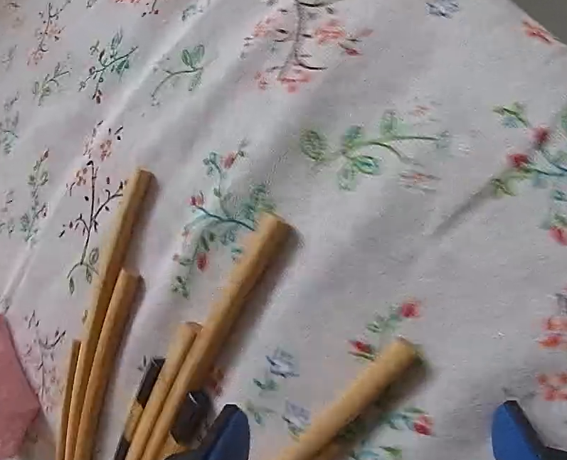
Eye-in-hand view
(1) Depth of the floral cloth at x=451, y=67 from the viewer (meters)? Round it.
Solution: 0.12 meters
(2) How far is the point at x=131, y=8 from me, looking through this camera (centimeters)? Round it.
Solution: 20 centimeters
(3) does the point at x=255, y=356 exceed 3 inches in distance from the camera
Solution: yes
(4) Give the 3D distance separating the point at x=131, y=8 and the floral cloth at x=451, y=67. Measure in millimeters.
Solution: 169 millimeters
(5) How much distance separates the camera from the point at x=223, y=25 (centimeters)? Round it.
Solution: 17 centimeters
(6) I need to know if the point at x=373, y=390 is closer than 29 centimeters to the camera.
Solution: yes
